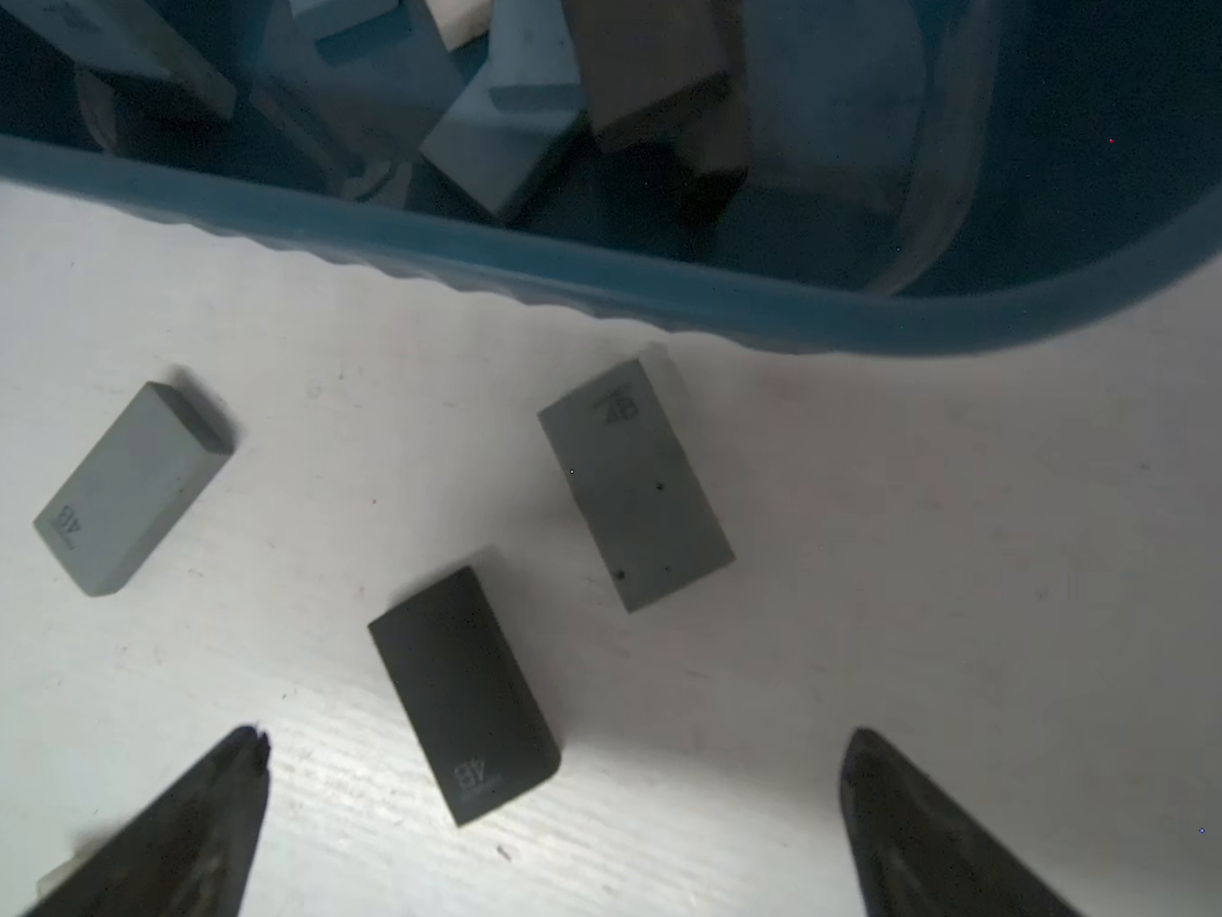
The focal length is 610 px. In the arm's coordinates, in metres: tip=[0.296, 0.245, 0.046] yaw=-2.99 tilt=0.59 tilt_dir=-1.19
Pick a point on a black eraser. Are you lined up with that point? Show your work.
Black eraser: pixel (460, 686)
Spot straight below the gripper: (574, 681)
Gap right in the picture: about -0.024 m
Gap up in the picture: about 0.001 m
Picture right, in the arm's axes = (cos(yaw), sin(yaw)) = (cos(-2.99), sin(-2.99)) = (-0.989, -0.151)
Picture up, in the arm's axes = (-sin(yaw), cos(yaw)) = (0.151, -0.989)
Move = gap right * picture right + gap up * picture up = -0.024 * (-0.989, -0.151) + 0.001 * (0.151, -0.989) = (0.024, 0.003) m
Goal = tip + move = (0.296, 0.245) + (0.024, 0.003) = (0.320, 0.248) m
Distance to move = sqrt(0.024^2 + 0.003^2) = 0.024 m
Lined up (within 0.02 m)? 0.024 >= 0.02, so no
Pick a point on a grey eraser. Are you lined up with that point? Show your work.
Grey eraser: pixel (157, 455)
Spot straight below the gripper: (574, 681)
Gap right in the picture: about -0.100 m
Gap up in the picture: about 0.047 m
Picture right, in the arm's axes = (cos(yaw), sin(yaw)) = (cos(-2.99), sin(-2.99)) = (-0.989, -0.151)
Picture up, in the arm's axes = (-sin(yaw), cos(yaw)) = (0.151, -0.989)
Move = gap right * picture right + gap up * picture up = -0.100 * (-0.989, -0.151) + 0.047 * (0.151, -0.989) = (0.106, -0.031) m
Goal = tip + move = (0.296, 0.245) + (0.106, -0.031) = (0.402, 0.214) m
Distance to move = sqrt(0.106^2 + (-0.031)^2) = 0.110 m
Lined up (within 0.02 m)? 0.110 >= 0.02, so no
